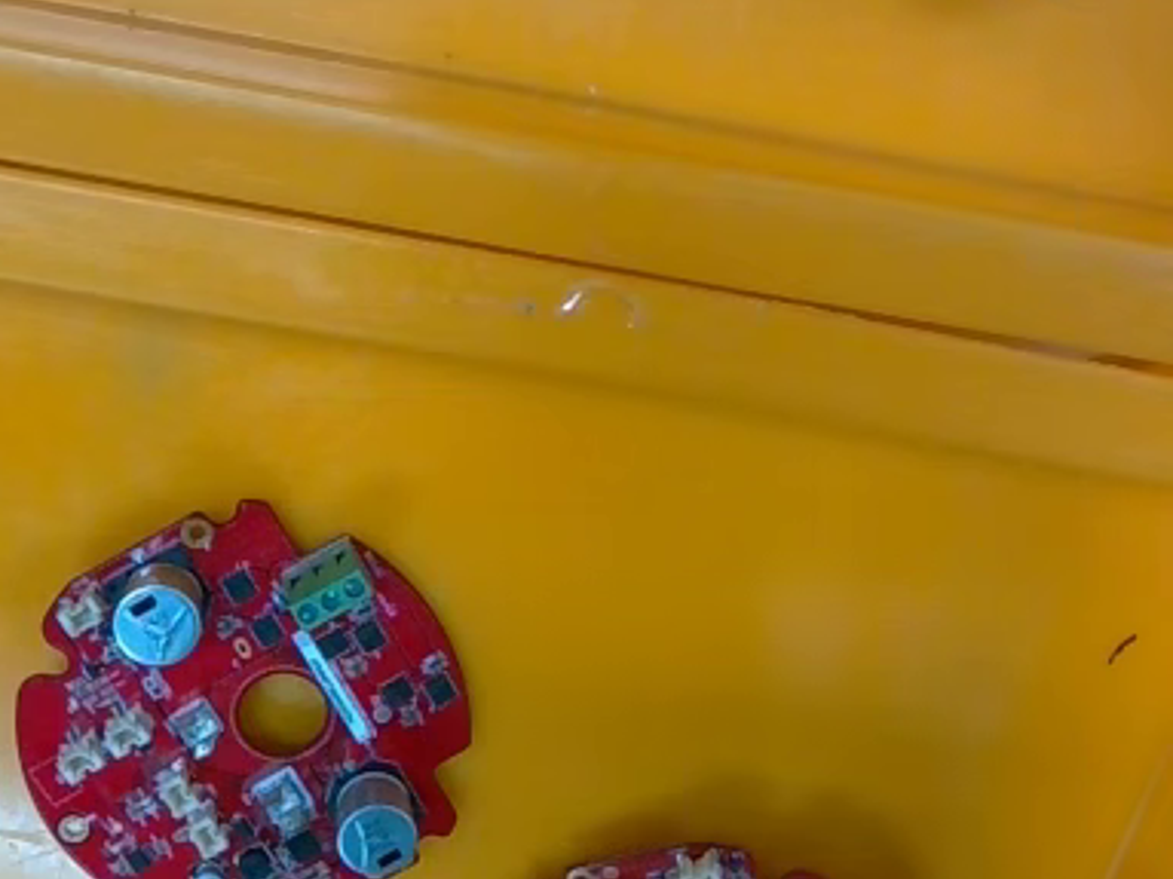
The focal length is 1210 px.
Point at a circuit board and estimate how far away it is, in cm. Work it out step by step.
Location: (160, 782)
Edges: (58, 838), (428, 603)
Apparent size = √((428 - 58)² + (838 - 603)²) = 438 px
Real size ≈ 9.2 cm
Depth = focal length × real size / apparent size = 1210 × 9.2 / 438 = 25.4 cm
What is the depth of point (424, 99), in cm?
20.5
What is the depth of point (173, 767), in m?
0.25
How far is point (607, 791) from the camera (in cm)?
26.2
